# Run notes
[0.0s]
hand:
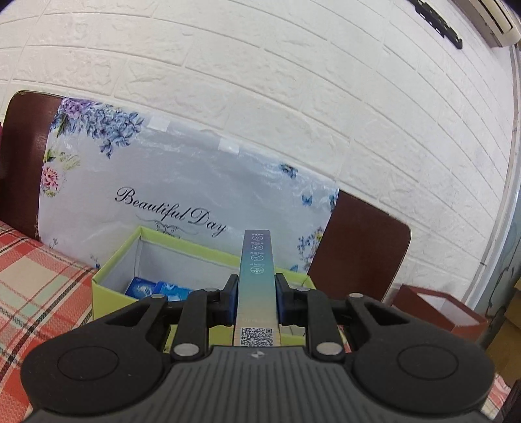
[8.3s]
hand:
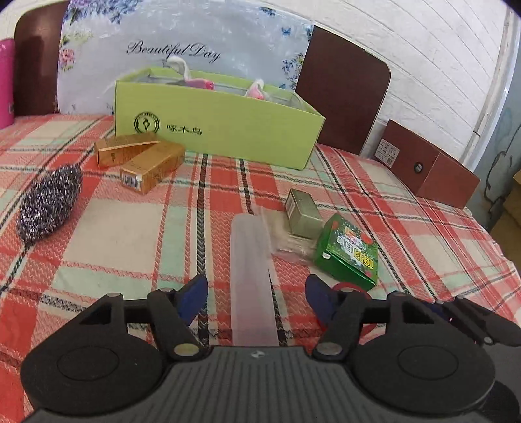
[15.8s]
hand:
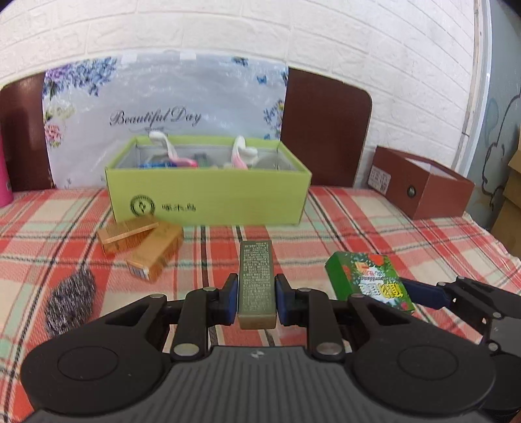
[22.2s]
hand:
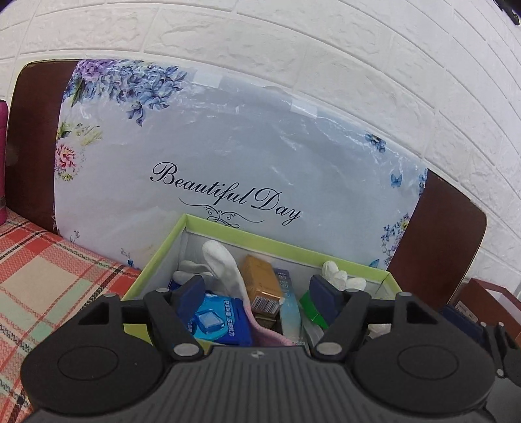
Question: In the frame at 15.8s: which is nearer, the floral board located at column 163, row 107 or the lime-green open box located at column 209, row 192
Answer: Of the lime-green open box located at column 209, row 192 and the floral board located at column 163, row 107, the one nearer the lens is the lime-green open box.

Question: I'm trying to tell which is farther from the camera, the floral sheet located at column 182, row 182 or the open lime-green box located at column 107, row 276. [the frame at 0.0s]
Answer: Of the two, the floral sheet located at column 182, row 182 and the open lime-green box located at column 107, row 276, the farther is the floral sheet.

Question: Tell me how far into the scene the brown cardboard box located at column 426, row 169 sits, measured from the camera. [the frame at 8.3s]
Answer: Looking through the camera, the brown cardboard box located at column 426, row 169 is about 403mm away.

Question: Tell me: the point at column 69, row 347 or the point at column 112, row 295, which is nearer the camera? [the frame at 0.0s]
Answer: Measured from the camera, the closer of the point at column 69, row 347 and the point at column 112, row 295 is the point at column 69, row 347.

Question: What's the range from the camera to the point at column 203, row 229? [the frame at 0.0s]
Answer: In camera coordinates, the point at column 203, row 229 has a depth of 353mm.

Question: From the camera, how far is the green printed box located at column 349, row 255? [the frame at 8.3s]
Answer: The distance between the lens and the green printed box located at column 349, row 255 is 201mm.

